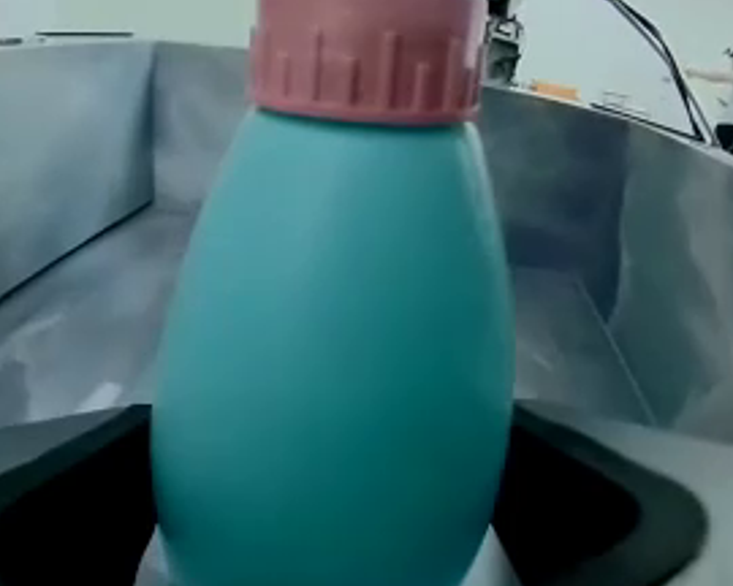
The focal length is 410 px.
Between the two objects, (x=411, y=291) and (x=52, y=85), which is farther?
(x=52, y=85)

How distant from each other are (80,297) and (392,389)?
0.212 meters

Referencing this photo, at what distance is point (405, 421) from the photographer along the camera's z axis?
74mm

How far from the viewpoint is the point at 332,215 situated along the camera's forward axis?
0.213ft

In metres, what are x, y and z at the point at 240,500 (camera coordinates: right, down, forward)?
(-0.024, 0.042, 0.077)

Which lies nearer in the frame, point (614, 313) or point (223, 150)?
point (614, 313)

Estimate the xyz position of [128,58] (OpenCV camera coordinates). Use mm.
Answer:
(-161, -155, 219)

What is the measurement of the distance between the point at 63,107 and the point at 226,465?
0.743 ft

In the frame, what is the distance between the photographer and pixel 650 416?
19.3 cm

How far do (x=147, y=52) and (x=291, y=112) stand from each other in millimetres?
263

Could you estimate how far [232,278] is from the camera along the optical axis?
0.229 feet

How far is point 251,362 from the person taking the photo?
7.0cm

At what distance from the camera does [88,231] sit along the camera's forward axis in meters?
0.242

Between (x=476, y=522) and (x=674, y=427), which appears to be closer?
(x=476, y=522)

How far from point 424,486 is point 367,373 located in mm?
29

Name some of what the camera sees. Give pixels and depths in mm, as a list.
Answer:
- pink collar (370, 44): 59 mm

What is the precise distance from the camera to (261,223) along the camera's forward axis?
0.067m

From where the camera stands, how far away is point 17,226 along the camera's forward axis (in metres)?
0.177
